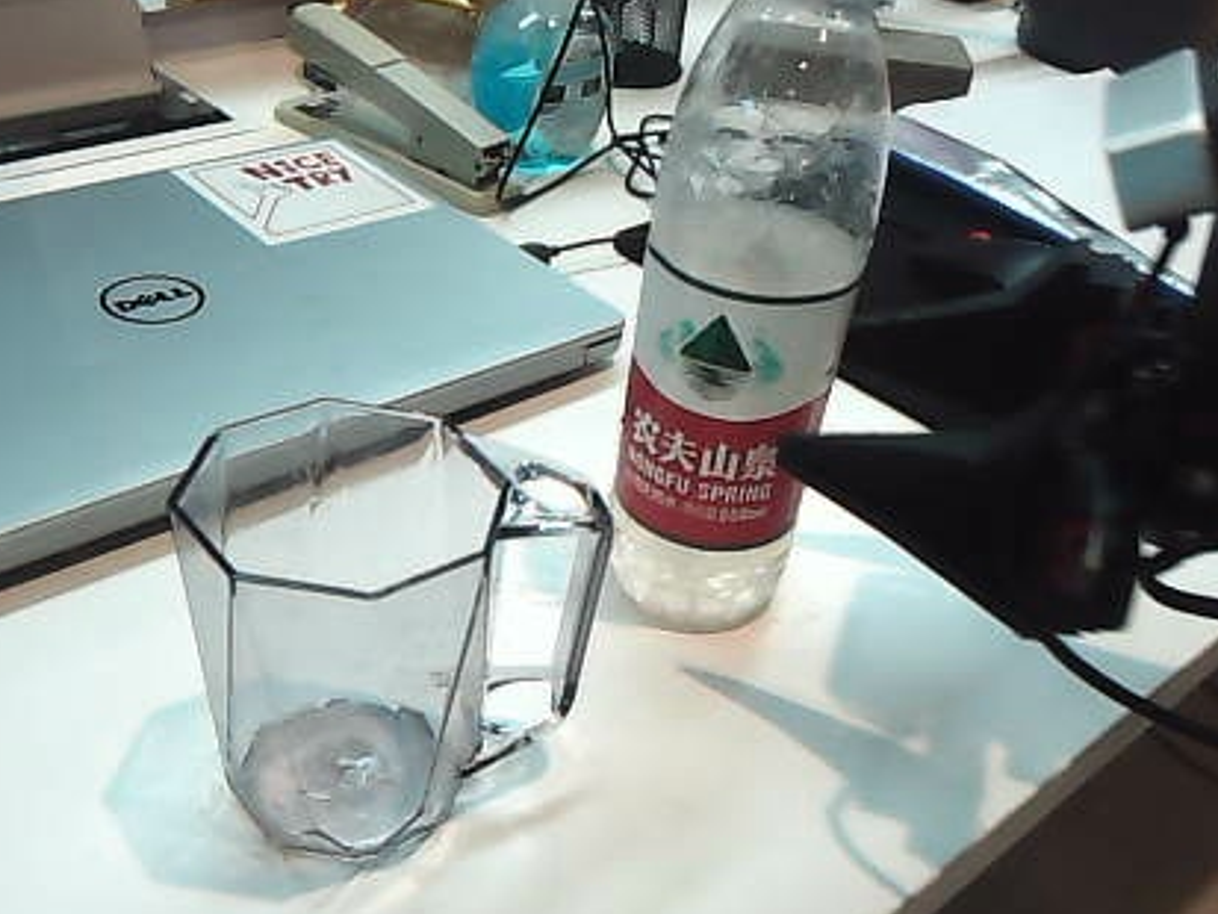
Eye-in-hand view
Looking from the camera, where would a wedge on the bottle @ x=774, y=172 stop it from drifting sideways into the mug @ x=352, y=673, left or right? left
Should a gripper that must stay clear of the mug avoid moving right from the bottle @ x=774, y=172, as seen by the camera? no
